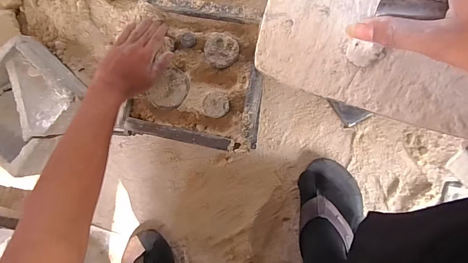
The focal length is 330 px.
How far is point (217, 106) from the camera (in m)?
0.545
